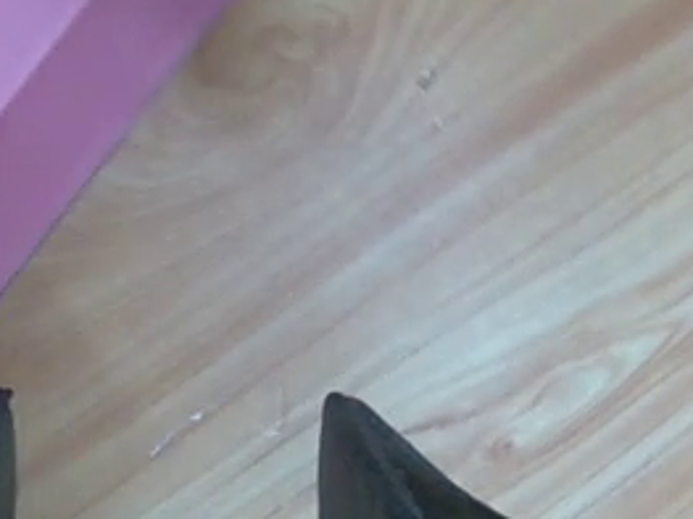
[INFO] the spot at pixel x=578, y=80 z distance from camera (cm): 23.8
[INFO] the spot at pixel x=509, y=327 distance to camera (cm): 23.7
[INFO] the spot at pixel x=472, y=233 depth estimate (cm): 23.3
[INFO] camera range to the spot at pixel x=206, y=127 (cm): 21.5
[INFO] camera range to the spot at pixel x=417, y=375 (cm): 23.1
[INFO] front-most of the spot at pixel x=61, y=19, the spot at pixel x=1, y=425: spot at pixel x=1, y=425
[INFO] the spot at pixel x=206, y=127–the spot at pixel x=472, y=233 distance (cm): 5.8
